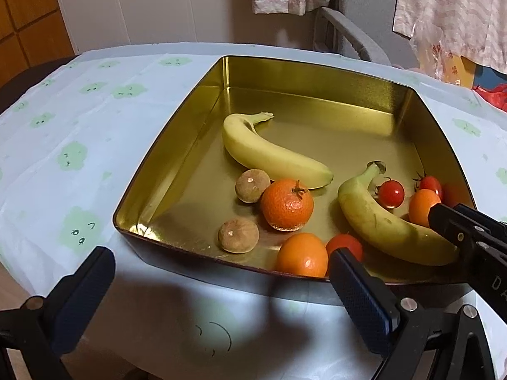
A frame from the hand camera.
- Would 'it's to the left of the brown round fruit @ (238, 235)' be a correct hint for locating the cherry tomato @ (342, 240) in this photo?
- no
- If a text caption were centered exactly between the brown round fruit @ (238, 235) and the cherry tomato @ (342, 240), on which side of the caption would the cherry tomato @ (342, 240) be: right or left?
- right
